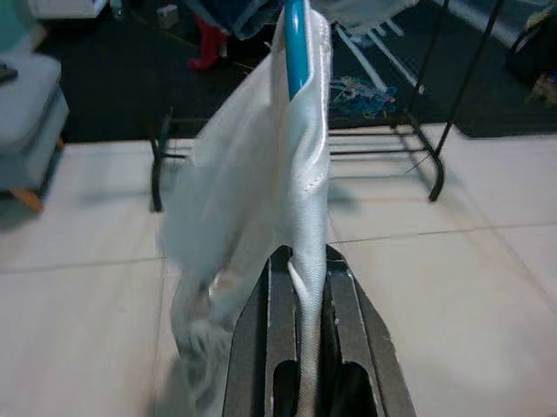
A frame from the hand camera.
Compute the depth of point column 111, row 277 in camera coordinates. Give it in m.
0.886
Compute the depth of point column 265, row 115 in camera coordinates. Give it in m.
0.144
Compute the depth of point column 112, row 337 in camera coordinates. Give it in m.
0.800
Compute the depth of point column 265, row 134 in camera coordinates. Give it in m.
0.147
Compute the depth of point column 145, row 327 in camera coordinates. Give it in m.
0.823
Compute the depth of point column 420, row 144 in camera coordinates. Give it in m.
1.394
